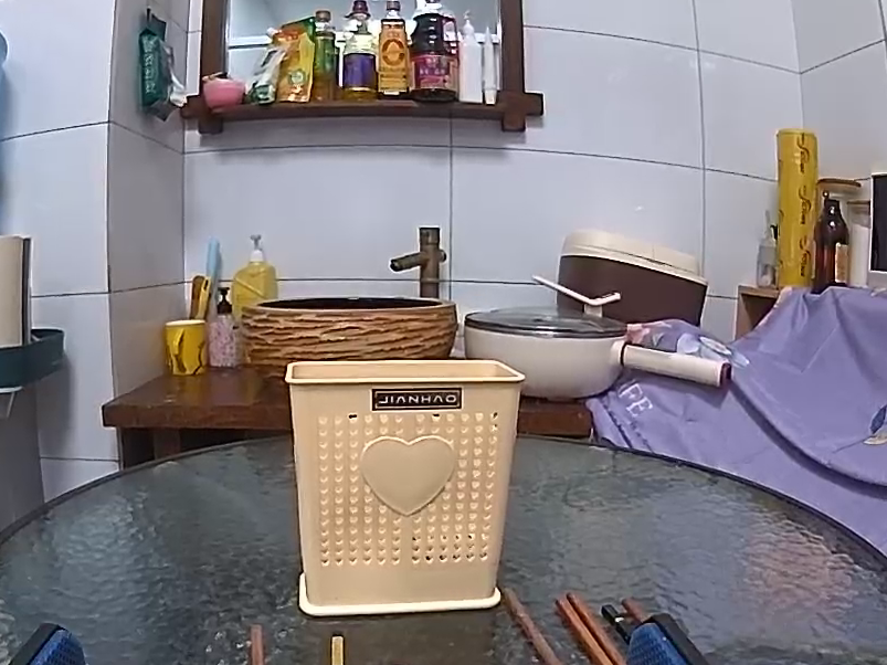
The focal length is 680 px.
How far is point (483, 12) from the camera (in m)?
1.304
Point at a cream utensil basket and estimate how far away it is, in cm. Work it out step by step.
Position in the image: (399, 446)
Edges: (297, 488), (508, 486)
Span in the image = √((508 − 297)² + (488 − 486)²) = 211 px
Physical span ≈ 13.2 cm
Depth = focal length × physical span ÷ span in the image = 680 × 13.2 ÷ 211 = 42.5 cm
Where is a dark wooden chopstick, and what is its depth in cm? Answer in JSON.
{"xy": [527, 625], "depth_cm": 40.7}
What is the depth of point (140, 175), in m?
1.189
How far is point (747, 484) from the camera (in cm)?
67.7
